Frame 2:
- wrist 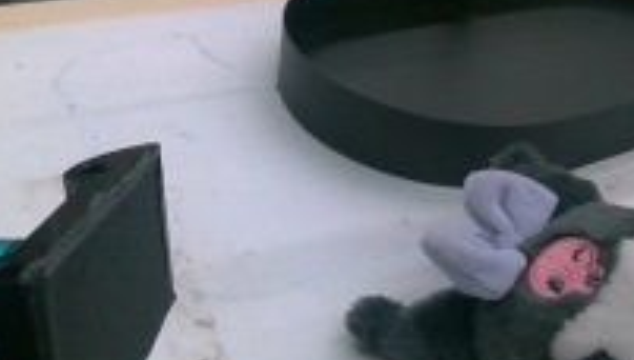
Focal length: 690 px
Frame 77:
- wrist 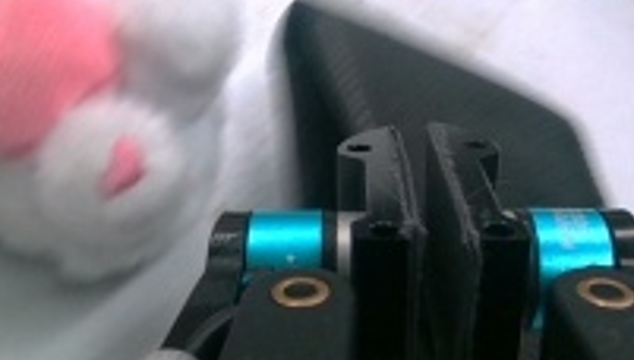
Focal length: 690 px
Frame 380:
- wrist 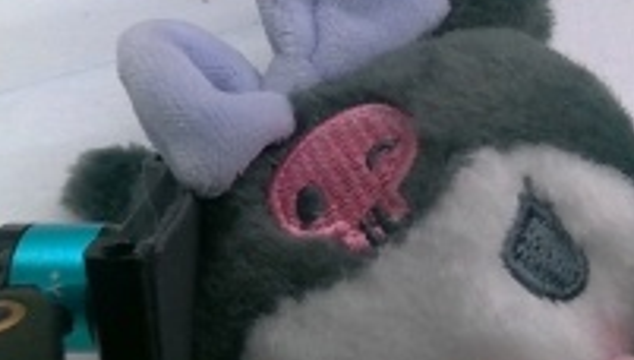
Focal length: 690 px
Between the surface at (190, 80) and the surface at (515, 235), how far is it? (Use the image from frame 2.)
Estimated: 18 centimeters.
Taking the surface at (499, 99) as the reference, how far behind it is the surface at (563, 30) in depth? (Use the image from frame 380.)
Around 8 centimeters deeper.
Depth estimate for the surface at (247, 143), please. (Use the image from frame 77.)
Estimated at 18 centimeters.
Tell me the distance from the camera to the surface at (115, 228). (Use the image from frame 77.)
Around 11 centimeters.
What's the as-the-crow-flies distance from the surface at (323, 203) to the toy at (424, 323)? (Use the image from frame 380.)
Close to 2 centimeters.
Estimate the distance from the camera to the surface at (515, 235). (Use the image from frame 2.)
18 centimeters.
